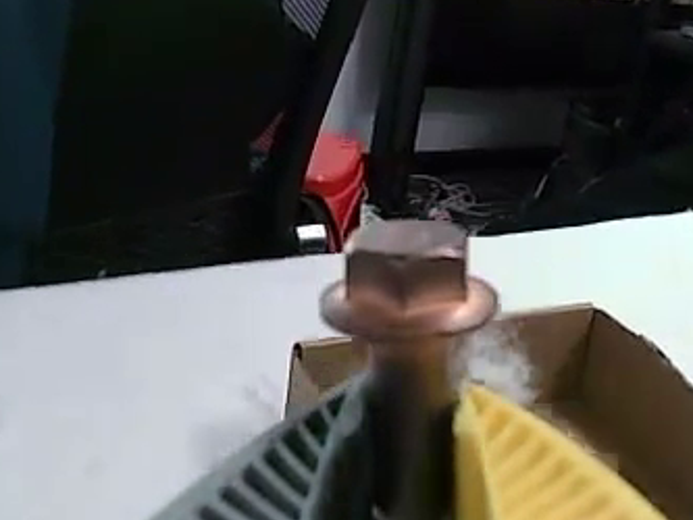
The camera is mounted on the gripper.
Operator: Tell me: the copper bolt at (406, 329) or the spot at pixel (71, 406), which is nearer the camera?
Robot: The copper bolt at (406, 329)
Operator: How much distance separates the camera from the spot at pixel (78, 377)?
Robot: Around 39.6 centimeters
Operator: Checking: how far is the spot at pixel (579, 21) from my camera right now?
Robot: Around 232.5 centimeters
